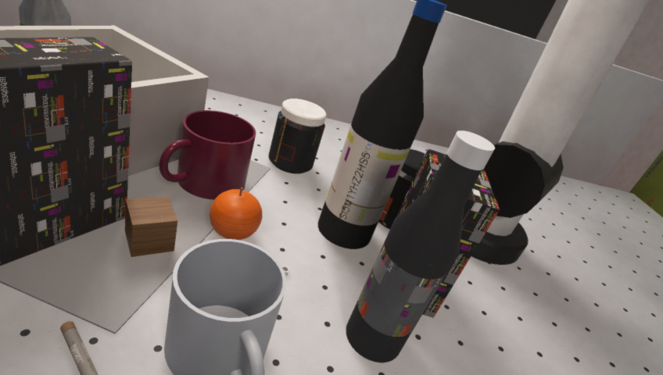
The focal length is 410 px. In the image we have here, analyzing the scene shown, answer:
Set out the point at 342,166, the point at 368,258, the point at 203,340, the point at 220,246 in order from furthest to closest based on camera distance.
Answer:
the point at 368,258 → the point at 342,166 → the point at 220,246 → the point at 203,340

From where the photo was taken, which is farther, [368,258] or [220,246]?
[368,258]

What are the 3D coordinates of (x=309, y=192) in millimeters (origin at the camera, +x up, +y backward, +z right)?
(-8, -619, -33)

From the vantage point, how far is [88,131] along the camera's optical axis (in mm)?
371

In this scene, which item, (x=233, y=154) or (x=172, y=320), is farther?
(x=233, y=154)

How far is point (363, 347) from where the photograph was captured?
0.40 meters

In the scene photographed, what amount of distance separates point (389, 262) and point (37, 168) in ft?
1.02

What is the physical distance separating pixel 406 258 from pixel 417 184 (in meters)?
0.14

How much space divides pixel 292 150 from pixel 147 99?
21.3cm

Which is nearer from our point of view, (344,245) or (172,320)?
(172,320)

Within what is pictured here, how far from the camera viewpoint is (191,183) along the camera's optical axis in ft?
1.72

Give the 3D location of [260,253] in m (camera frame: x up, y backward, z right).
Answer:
(-0.057, -0.358, -0.062)

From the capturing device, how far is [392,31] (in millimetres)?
918

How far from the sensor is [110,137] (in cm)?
39.3

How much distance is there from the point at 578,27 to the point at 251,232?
44.1cm

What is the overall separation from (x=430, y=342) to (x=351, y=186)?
19.3 centimetres

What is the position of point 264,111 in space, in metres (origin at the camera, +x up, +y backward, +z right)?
(0.152, -0.824, -0.134)

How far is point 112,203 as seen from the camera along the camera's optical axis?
1.427ft

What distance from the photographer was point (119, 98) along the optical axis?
380 mm

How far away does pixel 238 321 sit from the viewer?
29.0 cm

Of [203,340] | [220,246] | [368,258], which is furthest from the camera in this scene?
[368,258]

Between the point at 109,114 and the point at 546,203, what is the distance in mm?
798

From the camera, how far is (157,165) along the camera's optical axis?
0.56 meters
